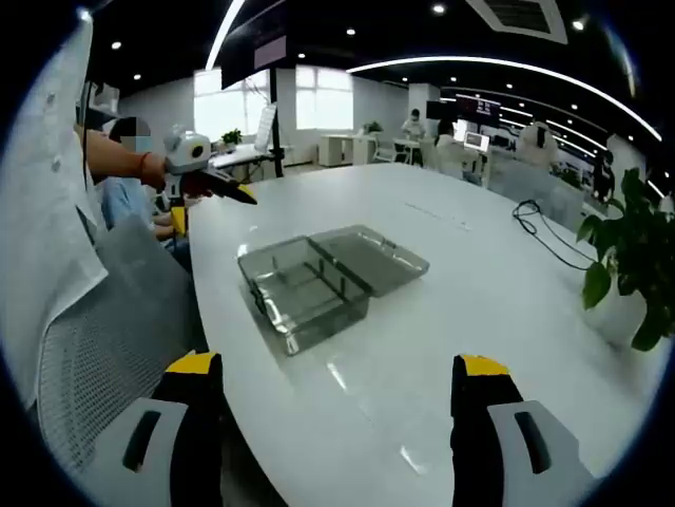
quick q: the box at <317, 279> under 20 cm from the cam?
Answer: no
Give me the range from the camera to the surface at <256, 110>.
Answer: about 385.4 cm
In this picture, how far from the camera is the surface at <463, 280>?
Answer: about 32.7 cm
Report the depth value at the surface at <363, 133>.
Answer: about 394.2 cm
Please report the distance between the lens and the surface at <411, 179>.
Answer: about 90.9 cm
